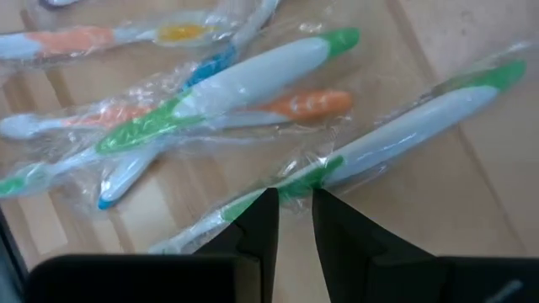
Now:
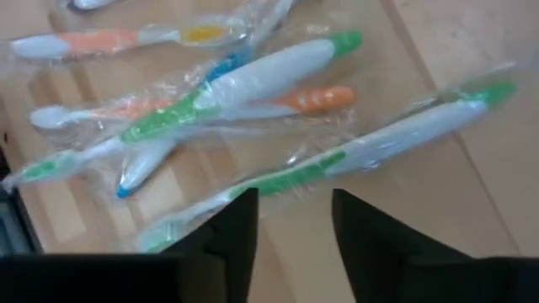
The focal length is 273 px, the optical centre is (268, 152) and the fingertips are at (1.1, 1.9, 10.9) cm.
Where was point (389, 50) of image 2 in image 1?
[391, 48]
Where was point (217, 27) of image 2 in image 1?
[197, 25]
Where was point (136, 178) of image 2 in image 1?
[117, 189]
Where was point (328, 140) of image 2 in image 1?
[323, 147]
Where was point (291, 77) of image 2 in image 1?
[280, 81]
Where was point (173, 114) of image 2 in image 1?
[150, 123]
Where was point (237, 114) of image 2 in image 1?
[222, 122]
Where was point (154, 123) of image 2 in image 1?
[130, 133]
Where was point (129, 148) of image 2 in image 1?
[106, 159]
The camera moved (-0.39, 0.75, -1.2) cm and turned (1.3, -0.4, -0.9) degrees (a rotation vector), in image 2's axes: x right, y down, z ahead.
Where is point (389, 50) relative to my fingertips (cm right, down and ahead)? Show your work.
Same point in image 1: (391, 48)
Lens distortion: small
Without the rotation = (391, 48) rotated by (-1.3, 0.4, 0.9) degrees = (394, 57)
Parallax in y = 57 - 50 = 7 px, too small to triangulate
Depth by eye: about 11.0 cm
Right of the camera = (x - centre x) * depth / focal length = (389 - 268) * 11.0 / 273 = 4.9 cm
Down from the camera = (y - centre y) * depth / focal length = (50 - 152) * 11.0 / 273 = -4.1 cm
Offset = (right, down, depth) - fingertips = (4.9, -4.1, 11.0) - (1.1, 1.9, 10.9) = (3.8, -6.0, 0.1) cm
Would closing now pinch that exact spot? no
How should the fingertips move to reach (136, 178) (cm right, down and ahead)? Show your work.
Same point in image 1: (117, 189)
Lens distortion: small
Without the rotation = (117, 189) rotated by (-1.3, 0.4, 0.9) degrees = (118, 193)
Parallax in x = 118 - 136 = -18 px
Pixels from centre = 118 - 268 = -150 px
Depth = (focal length * move right - pixels from centre * move ahead) / parallax = (273 * (-0.39) - (-150) * (-1.2)) / (-18) = (-106.47 - 180) / (-18) = -286.47 / (-18) = 15.9 cm
Right of the camera = (x - centre x) * depth / focal length = (136 - 268) * 15.9 / 273 = -7.7 cm
Down from the camera = (y - centre y) * depth / focal length = (178 - 152) * 15.9 / 273 = 1.5 cm
Offset = (right, down, depth) - fingertips = (-7.7, 1.5, 15.9) - (1.1, 1.9, 10.9) = (-8.8, -0.4, 5.0) cm
Would closing now pinch that exact spot? no
